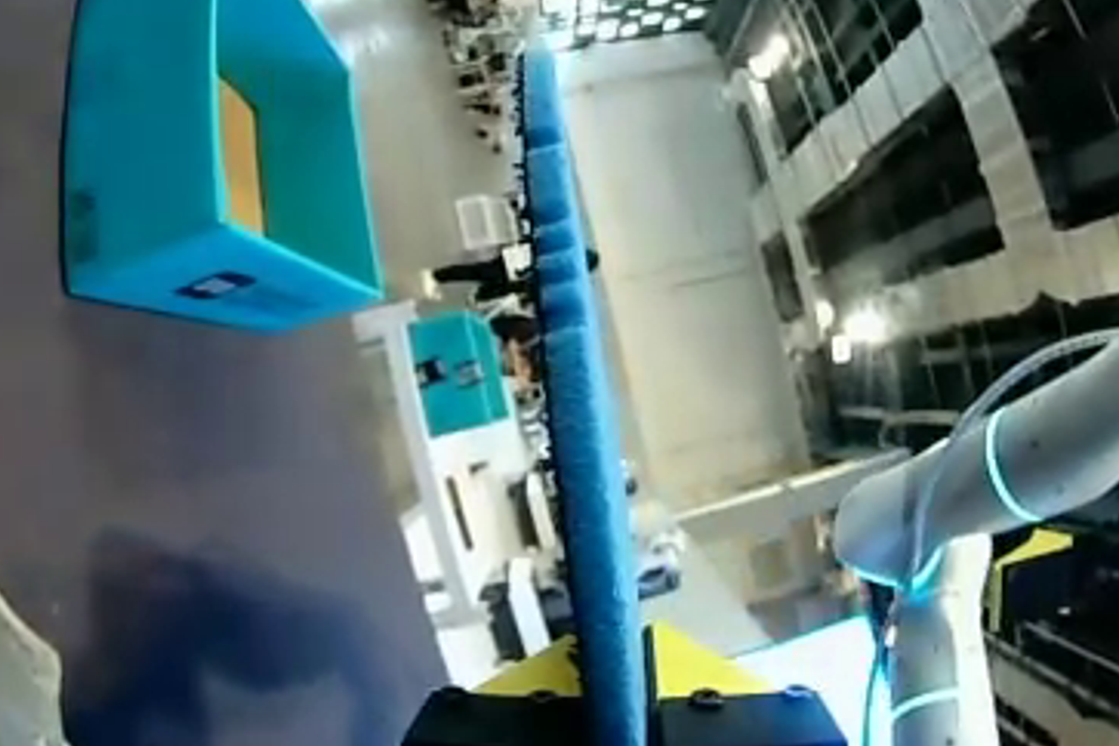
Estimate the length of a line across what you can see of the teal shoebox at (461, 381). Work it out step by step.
Physical size ≈ 27.5 cm
Edges: (448, 316), (471, 428)
Size in the image = √((471 − 448)² + (428 − 316)²) = 114 px
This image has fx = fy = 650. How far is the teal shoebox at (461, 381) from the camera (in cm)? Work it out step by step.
Distance = focal length × physical size / size in the image = 650 × 27.5 / 114 = 156.8 cm
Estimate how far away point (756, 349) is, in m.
9.713
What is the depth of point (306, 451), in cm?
69.3
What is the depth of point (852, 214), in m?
8.639
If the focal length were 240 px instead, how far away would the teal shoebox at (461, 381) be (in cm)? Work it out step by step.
Distance = focal length × physical size / size in the image = 240 × 27.5 / 114 = 57.9 cm
